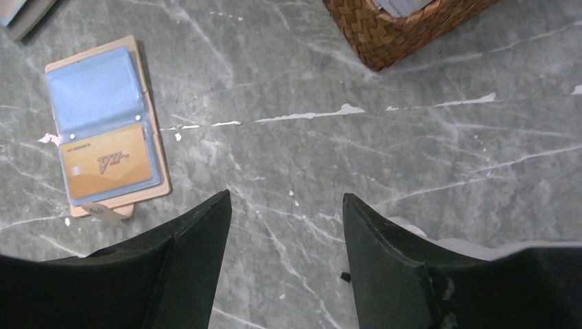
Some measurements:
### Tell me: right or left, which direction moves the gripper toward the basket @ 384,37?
Right.

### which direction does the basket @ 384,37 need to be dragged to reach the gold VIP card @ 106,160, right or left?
Left.

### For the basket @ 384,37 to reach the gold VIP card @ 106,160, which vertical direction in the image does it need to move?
Down.

